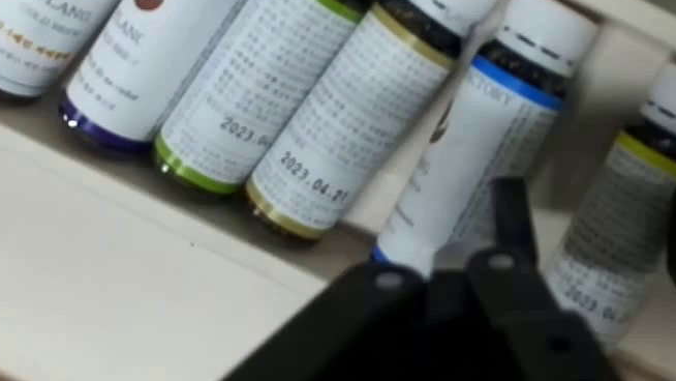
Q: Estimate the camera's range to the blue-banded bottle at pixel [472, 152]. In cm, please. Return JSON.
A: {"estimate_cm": 17.2}
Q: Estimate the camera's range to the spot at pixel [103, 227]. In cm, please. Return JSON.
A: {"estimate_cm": 21.8}
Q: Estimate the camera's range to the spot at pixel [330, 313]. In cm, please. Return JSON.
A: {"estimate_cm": 11.4}
